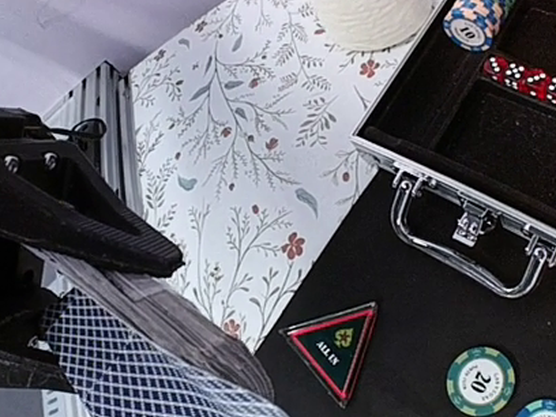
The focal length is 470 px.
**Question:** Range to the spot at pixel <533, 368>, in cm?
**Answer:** 22.3 cm

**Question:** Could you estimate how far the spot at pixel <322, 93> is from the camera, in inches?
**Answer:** 15.3 in

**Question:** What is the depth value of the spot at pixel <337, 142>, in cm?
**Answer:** 35.8 cm

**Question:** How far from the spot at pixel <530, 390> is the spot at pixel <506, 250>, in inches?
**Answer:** 3.4 in

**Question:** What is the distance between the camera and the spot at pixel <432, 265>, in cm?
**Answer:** 28.0 cm

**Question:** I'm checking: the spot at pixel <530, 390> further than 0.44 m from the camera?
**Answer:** no

